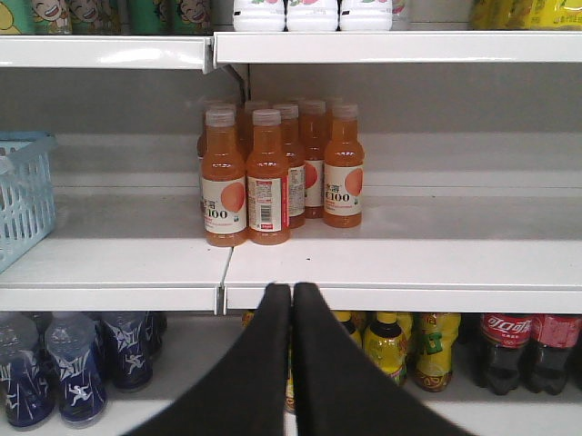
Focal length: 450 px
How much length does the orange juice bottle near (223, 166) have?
Roughly 20.0 cm at its longest.
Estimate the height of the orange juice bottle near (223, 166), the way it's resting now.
Its top is 19.1 cm up.
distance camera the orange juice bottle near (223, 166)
63.2 cm or so.
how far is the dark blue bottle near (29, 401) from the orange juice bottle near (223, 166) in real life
Somewhere around 48.6 cm.
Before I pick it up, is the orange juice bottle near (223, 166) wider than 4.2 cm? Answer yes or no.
Yes.
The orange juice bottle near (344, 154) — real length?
I'd say 19.7 cm.
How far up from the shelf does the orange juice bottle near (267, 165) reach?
It stands 19.0 cm high.
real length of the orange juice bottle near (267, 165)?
Maybe 19.9 cm.
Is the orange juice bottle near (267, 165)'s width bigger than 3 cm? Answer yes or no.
Yes.
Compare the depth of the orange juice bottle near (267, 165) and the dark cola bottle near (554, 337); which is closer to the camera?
The orange juice bottle, by the look of it.
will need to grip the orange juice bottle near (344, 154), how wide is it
That'd be about 5.9 cm.
